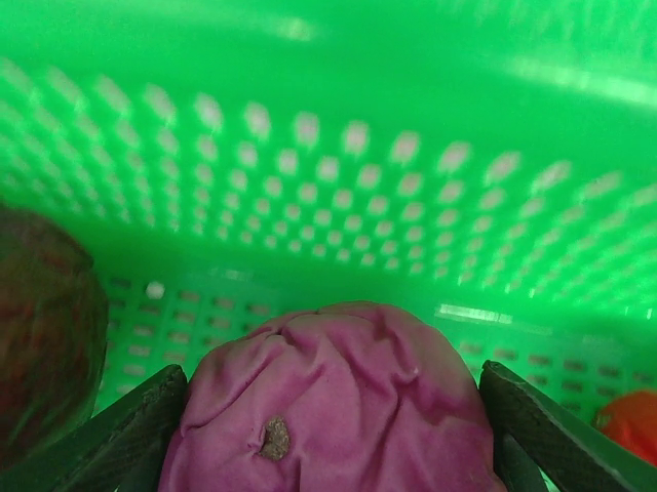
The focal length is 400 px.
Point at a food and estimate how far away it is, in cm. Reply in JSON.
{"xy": [343, 397], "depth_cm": 7.0}
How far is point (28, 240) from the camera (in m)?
0.09
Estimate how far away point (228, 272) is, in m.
0.13
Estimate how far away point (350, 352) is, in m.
0.08
